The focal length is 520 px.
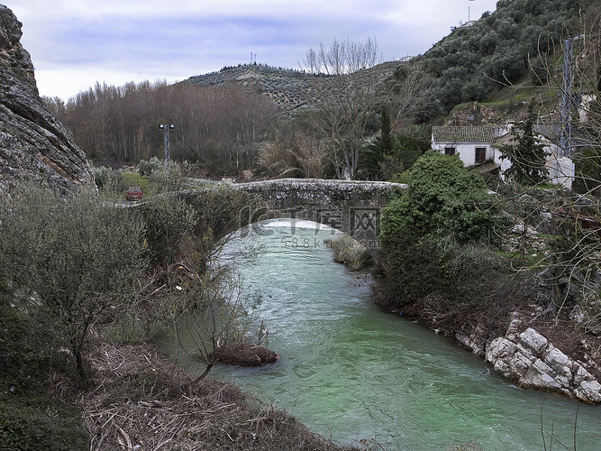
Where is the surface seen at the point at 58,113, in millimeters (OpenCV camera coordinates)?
(-25413, -11772, 55100)

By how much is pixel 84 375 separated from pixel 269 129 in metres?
42.2

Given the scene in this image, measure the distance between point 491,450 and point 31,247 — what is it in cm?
722

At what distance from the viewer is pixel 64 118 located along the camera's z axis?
180 feet

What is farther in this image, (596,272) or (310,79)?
(310,79)

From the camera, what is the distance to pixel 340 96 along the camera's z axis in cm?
2614

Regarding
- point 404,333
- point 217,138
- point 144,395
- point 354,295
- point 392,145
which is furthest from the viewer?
point 217,138

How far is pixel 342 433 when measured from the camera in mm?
8436

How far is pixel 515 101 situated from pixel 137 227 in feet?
98.3

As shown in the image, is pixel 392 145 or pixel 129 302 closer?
pixel 129 302

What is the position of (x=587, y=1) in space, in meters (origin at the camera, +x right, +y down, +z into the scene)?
(16.14, -12.57, 29.04)

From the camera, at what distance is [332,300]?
1521 cm

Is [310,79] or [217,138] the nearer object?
[310,79]

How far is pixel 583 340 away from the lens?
10.2 metres

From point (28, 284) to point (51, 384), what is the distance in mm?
1565

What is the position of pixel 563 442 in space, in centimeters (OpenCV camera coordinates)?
(421, 347, 828)

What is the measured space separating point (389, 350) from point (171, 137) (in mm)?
46863

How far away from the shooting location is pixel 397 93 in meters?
36.3

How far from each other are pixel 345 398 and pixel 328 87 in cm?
1975

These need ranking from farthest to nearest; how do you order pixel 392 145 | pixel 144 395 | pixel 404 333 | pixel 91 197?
pixel 392 145
pixel 404 333
pixel 91 197
pixel 144 395

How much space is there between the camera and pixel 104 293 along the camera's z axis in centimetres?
710

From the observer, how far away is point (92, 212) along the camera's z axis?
8.61m

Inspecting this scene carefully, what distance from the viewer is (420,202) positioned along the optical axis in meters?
14.5
